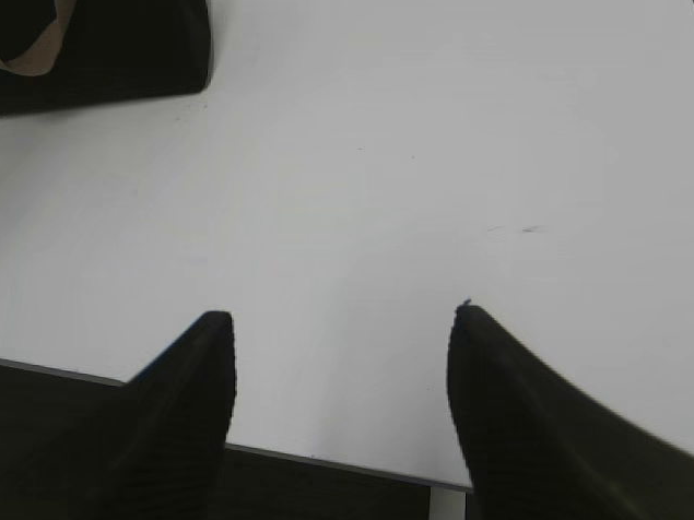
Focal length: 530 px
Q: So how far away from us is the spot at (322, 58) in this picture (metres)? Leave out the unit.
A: 0.460
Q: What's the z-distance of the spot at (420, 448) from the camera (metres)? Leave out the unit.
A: 0.302
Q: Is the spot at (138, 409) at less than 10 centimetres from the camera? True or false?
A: True.
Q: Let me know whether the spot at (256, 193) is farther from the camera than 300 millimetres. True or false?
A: True.
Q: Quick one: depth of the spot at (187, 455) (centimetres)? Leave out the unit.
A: 8.9
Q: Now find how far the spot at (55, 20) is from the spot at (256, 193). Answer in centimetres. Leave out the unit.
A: 19.0
